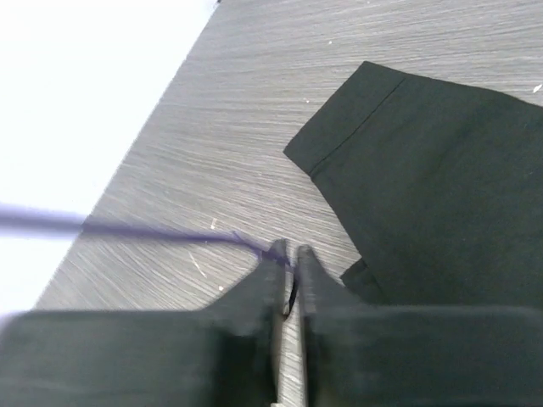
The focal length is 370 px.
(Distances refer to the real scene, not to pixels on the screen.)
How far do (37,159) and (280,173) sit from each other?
39.6cm

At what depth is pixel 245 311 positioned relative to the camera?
0.264ft

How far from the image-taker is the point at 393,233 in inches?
8.59

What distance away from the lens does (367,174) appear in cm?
25.8

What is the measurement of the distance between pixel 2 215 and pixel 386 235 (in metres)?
0.53

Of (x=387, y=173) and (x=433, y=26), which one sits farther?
(x=433, y=26)

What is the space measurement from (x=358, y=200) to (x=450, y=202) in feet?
0.20

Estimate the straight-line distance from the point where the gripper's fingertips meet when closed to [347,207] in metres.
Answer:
0.11

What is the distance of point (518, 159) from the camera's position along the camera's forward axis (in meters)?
0.20

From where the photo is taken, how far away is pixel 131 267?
1.305 ft

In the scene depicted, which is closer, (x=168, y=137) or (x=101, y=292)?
(x=101, y=292)

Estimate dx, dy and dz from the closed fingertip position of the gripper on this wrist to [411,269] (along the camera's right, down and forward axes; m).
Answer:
(0.070, 0.016, 0.047)

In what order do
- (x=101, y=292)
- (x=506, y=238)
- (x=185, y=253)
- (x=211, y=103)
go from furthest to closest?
(x=211, y=103) → (x=101, y=292) → (x=185, y=253) → (x=506, y=238)

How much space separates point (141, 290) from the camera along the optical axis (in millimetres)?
369

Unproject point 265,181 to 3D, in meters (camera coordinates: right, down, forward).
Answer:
(-0.005, -0.020, 0.332)

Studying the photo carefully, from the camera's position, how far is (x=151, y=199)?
17.08 inches

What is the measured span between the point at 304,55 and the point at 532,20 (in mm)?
206

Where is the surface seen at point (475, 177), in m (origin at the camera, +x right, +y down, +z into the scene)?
(0.123, -0.016, 0.212)

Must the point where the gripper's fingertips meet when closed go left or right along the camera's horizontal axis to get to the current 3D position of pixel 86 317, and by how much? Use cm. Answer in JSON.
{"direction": "left", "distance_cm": 2.5}

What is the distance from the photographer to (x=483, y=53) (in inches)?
10.02

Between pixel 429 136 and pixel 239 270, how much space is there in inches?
6.99

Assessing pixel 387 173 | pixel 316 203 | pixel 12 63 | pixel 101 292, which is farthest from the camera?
pixel 12 63

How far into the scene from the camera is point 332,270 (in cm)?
25.1

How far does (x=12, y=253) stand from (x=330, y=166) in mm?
491

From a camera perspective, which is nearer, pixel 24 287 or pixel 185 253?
pixel 185 253

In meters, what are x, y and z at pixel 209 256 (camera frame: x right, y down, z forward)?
(-0.054, 0.047, 0.332)

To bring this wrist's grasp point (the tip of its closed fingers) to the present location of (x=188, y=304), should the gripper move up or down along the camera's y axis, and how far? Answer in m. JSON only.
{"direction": "down", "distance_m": 0.068}
